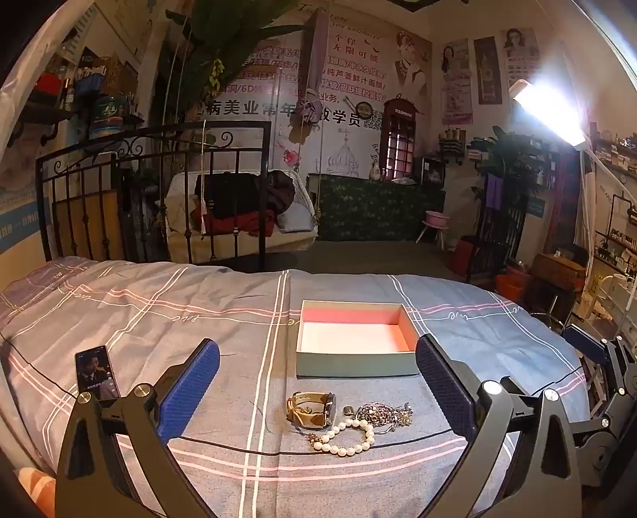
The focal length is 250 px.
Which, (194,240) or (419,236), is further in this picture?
(419,236)

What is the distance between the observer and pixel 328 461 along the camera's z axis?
205 millimetres

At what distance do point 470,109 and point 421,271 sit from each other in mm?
2485

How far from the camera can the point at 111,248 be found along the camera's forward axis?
0.856 m

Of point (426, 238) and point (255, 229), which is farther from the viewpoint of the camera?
point (426, 238)

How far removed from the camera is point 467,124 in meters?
2.480

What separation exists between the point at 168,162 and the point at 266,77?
4.942 feet

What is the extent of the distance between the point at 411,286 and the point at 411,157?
315.4 centimetres

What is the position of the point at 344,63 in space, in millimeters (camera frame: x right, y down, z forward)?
(349, -2684, 2345)

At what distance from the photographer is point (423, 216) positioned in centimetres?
305.5

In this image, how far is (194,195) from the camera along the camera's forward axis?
5.377 feet

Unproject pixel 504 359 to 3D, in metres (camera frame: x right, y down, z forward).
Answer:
(0.357, 0.175, 0.345)

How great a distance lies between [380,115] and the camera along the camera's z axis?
279.1 centimetres

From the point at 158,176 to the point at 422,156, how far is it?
3500mm

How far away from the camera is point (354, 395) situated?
30.8 centimetres

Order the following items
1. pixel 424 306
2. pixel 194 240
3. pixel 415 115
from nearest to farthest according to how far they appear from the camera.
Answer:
pixel 424 306
pixel 194 240
pixel 415 115

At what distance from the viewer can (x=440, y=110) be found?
282.9 cm
